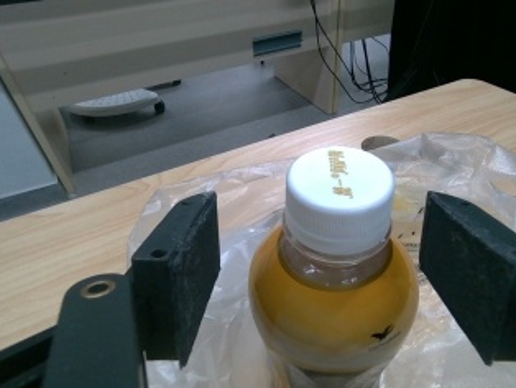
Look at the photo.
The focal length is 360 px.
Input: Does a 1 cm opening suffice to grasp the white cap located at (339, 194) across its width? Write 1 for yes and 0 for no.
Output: 0
